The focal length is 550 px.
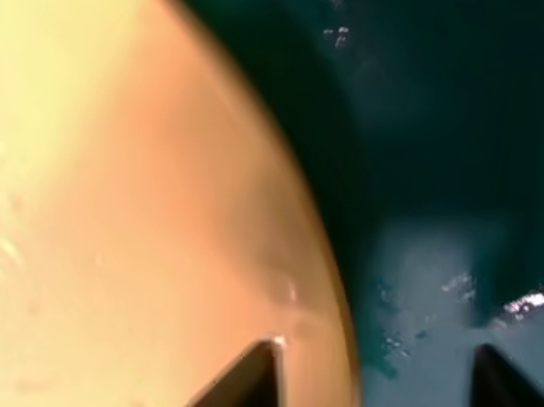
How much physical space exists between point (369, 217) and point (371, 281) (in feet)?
0.045

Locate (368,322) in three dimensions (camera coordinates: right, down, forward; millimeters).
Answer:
(20, 24, 110)

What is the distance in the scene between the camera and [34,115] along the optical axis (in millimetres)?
106

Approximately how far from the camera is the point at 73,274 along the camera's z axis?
119mm

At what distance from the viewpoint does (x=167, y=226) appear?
10.8 cm

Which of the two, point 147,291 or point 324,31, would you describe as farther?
point 147,291

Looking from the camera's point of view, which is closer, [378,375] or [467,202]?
[467,202]

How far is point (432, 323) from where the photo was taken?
0.345 feet

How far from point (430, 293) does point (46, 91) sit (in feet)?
0.259

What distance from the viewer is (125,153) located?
0.104 metres

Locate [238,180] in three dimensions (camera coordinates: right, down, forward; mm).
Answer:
(-5, -4, 100)

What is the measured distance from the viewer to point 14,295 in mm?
126

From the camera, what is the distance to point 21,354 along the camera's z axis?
132mm

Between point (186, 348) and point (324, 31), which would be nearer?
point (324, 31)

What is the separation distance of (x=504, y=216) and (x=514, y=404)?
0.119 feet

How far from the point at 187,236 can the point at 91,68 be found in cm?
3.4

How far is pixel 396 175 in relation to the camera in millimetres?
95

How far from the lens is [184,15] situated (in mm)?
94

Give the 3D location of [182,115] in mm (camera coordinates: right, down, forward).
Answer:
(-15, -15, 98)

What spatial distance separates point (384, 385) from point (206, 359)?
0.037 meters

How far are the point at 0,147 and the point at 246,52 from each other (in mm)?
50
